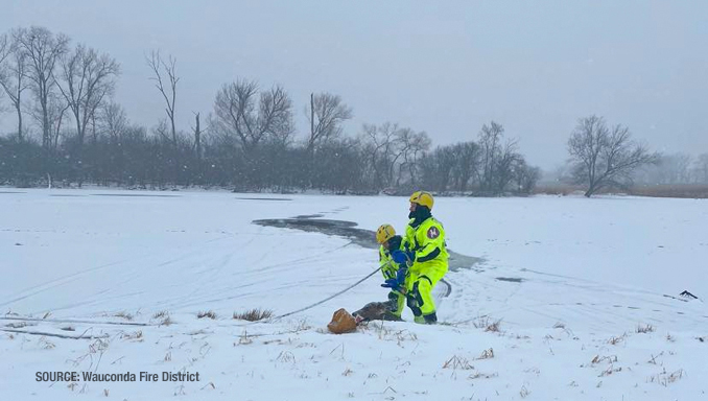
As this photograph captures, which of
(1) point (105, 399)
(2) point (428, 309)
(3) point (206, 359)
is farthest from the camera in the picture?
(2) point (428, 309)

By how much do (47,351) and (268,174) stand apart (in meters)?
51.1

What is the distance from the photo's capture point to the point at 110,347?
4.51 metres

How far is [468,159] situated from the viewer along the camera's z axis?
6806 cm

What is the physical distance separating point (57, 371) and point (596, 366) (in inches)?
168

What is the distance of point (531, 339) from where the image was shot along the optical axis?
17.2 ft

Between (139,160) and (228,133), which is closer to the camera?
(139,160)

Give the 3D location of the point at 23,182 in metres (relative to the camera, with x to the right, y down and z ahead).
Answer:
(-31.99, -1.77, 49.88)

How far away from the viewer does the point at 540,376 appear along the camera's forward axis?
4.02 m

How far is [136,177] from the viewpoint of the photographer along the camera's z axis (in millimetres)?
52781

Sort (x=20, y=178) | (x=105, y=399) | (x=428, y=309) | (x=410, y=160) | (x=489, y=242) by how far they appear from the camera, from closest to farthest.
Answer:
(x=105, y=399)
(x=428, y=309)
(x=489, y=242)
(x=20, y=178)
(x=410, y=160)

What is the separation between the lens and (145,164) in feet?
173

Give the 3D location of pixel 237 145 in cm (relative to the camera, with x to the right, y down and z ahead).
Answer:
(-1389, -654, 6147)

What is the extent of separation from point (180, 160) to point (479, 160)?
39.3 m

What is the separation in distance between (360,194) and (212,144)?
1884 centimetres

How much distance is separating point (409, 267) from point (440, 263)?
39 cm

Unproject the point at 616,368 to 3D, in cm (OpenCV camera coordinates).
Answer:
(214, 137, 420)

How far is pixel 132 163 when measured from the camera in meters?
52.6

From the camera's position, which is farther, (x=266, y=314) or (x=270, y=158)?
(x=270, y=158)

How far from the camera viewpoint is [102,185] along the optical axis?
52.6 m

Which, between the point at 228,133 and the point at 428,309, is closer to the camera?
the point at 428,309

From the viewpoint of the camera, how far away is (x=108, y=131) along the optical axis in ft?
204

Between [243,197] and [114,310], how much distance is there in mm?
34288
